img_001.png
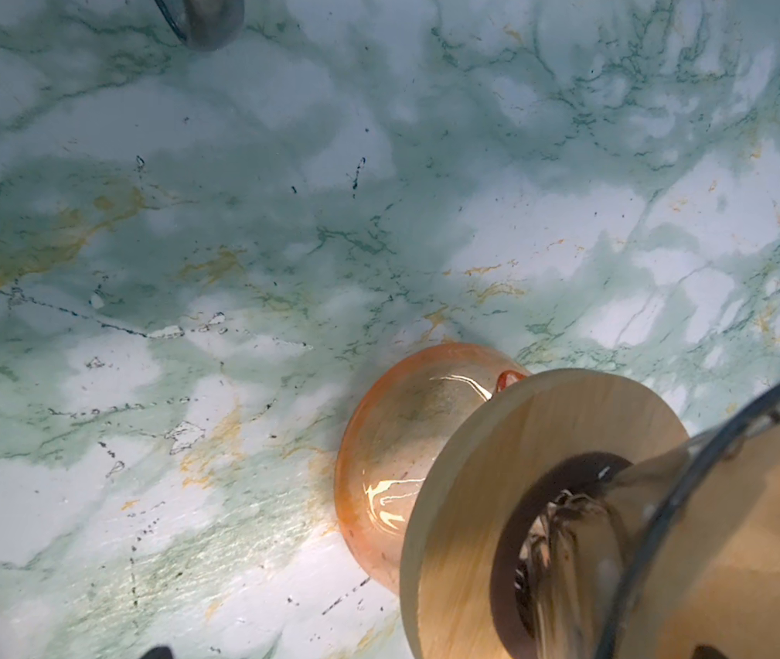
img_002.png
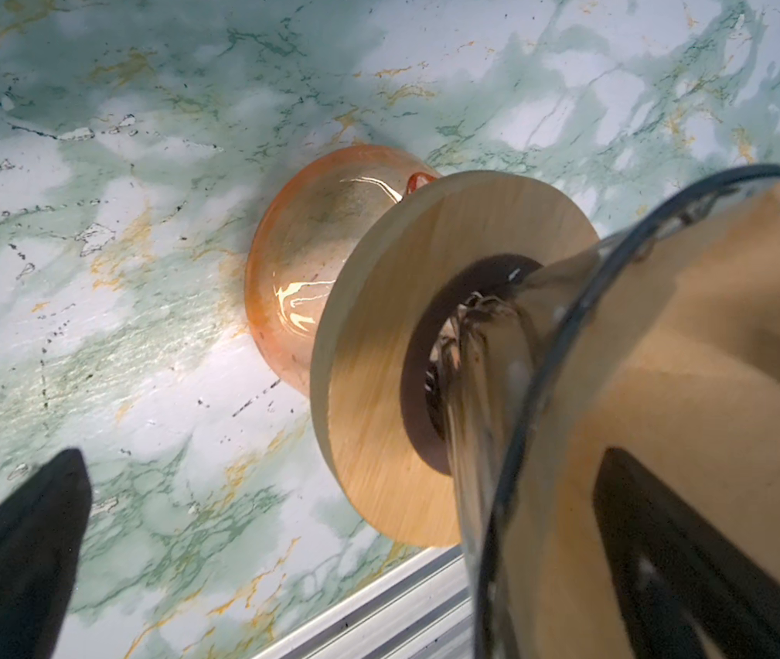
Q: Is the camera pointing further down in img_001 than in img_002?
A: no
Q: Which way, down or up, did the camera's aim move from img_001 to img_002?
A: down
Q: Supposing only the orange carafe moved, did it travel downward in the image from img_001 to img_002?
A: no
